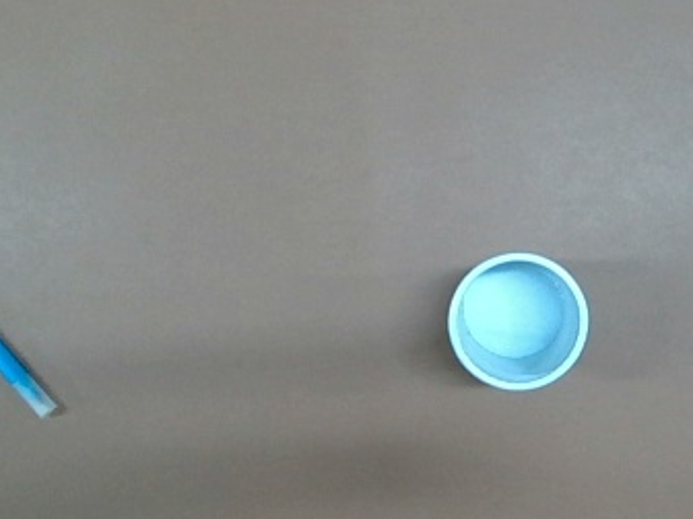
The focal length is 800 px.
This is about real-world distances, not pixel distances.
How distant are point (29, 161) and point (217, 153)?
0.150 metres

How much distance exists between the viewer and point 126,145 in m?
0.655

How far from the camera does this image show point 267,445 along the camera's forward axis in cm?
64.0

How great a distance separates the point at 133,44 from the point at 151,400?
10.86 inches

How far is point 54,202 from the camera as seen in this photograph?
2.193 ft

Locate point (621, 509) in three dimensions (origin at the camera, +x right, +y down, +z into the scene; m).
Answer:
(0.213, 0.195, 0.586)

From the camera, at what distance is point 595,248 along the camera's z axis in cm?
58.6

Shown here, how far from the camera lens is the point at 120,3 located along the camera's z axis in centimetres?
65.3

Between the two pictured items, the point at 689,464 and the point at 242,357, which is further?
the point at 242,357

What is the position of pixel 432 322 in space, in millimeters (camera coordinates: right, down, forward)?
(66, 48, 611)

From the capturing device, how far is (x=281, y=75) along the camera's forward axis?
24.80 inches

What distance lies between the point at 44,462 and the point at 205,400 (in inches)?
5.73

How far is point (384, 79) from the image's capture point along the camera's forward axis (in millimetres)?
614

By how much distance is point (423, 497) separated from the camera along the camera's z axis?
2.022ft

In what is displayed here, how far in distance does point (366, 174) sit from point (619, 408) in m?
0.265

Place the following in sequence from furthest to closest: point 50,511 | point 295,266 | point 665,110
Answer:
point 50,511 → point 295,266 → point 665,110

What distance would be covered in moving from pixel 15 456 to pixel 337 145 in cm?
36.5

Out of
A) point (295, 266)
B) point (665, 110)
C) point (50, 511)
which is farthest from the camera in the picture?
point (50, 511)

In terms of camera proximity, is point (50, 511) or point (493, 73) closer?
point (493, 73)

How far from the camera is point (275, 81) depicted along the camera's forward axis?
631mm

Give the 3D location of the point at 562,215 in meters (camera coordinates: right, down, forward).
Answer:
(0.162, -0.034, 0.590)

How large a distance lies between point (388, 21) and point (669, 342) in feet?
1.053

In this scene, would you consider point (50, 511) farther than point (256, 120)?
Yes
